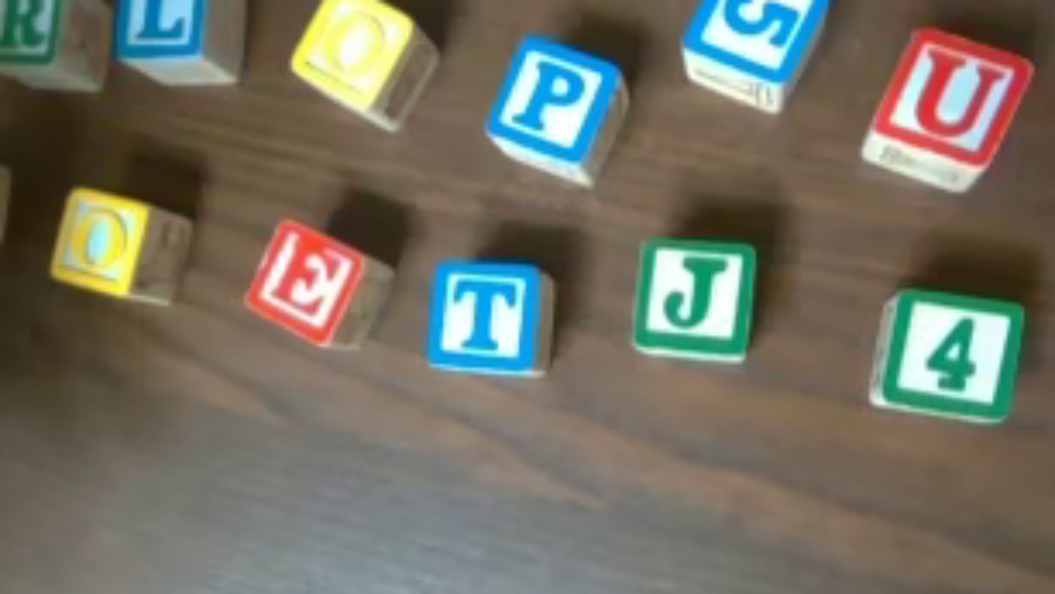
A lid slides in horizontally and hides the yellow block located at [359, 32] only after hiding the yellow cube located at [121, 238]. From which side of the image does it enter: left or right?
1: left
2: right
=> 1
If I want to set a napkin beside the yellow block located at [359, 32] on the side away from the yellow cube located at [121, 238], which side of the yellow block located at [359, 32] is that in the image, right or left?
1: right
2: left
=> 1
